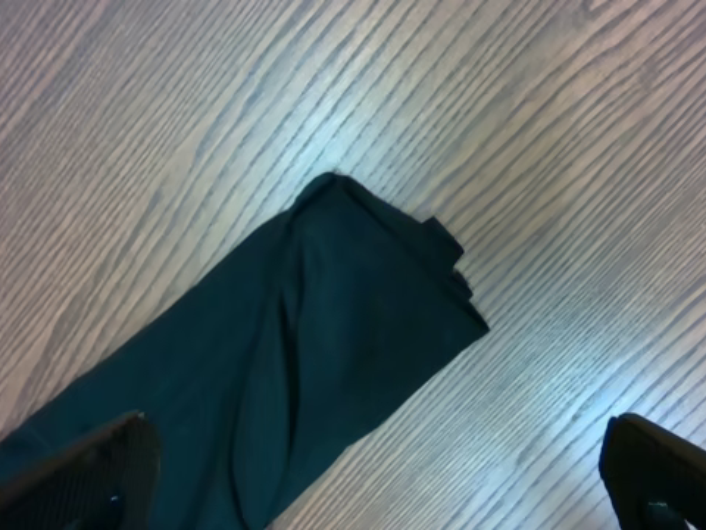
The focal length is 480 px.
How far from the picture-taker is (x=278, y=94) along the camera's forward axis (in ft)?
0.928

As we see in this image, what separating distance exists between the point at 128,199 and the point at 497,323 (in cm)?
24.2

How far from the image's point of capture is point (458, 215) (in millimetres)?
283

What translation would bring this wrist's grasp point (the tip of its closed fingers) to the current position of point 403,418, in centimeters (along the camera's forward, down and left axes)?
(21.6, 6.6, -2.8)

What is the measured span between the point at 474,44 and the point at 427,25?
29mm

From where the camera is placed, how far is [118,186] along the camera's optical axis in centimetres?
30.4

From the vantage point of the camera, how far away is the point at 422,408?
0.308 m

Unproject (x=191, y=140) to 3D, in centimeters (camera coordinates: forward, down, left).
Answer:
(29.3, -7.5, 9.7)

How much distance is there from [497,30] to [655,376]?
0.752 feet

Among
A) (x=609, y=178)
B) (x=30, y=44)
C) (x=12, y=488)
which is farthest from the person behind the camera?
(x=30, y=44)

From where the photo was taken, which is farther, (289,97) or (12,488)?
(289,97)

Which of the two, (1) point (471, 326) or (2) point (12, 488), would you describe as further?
(1) point (471, 326)

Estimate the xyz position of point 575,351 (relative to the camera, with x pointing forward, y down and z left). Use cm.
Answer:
(28.9, 5.4, -13.9)

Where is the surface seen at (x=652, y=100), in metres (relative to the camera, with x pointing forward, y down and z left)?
(0.259, -0.093, -0.170)

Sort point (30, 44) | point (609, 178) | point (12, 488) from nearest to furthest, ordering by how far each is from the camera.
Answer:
point (12, 488)
point (609, 178)
point (30, 44)

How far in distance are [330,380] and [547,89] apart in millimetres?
216

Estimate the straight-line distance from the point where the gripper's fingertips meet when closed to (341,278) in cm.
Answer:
19.1

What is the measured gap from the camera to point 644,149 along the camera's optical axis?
10.38 inches

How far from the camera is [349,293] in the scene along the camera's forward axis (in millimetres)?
286

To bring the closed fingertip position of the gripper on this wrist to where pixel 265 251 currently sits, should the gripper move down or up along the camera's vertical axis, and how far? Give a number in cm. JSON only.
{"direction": "up", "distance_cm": 4.3}

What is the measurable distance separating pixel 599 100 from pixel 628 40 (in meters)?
0.035

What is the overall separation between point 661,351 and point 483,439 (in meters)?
0.124

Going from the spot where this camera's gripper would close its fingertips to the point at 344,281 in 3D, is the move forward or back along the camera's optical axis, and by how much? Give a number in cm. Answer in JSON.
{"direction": "forward", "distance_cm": 18.9}

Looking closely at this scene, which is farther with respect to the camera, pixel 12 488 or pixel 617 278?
pixel 617 278

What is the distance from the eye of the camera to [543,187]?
274 mm

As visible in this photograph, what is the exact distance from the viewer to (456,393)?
11.91 inches

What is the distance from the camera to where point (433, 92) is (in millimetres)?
272
